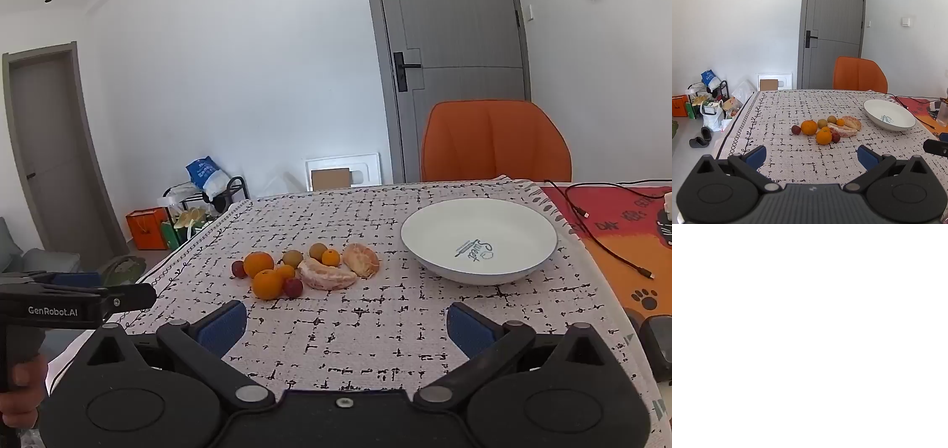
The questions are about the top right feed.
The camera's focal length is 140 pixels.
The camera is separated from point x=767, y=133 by 13.6 inches.
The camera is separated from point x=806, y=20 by 57.9 inches.
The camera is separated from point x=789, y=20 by 57.0 inches.
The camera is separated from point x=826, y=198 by 2.0 inches.
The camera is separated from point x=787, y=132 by 14.1 inches.
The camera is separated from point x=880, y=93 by 27.4 inches.
